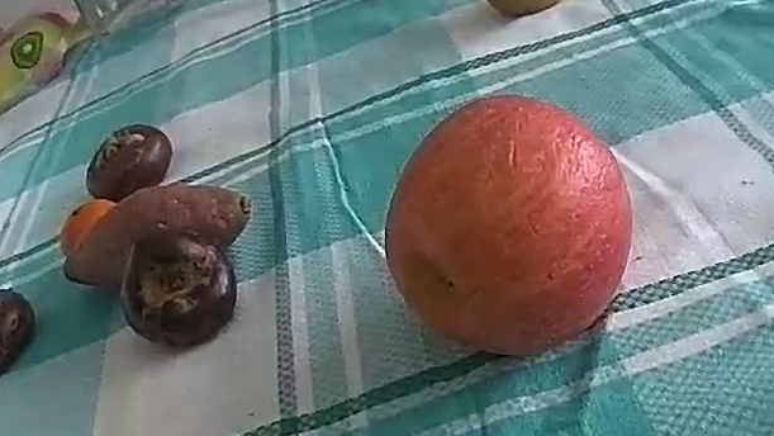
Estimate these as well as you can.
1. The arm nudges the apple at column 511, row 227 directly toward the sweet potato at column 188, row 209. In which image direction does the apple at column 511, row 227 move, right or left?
left
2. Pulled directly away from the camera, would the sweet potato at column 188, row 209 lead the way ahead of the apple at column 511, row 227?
yes
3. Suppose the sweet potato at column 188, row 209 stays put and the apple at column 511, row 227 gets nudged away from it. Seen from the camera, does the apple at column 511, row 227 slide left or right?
right
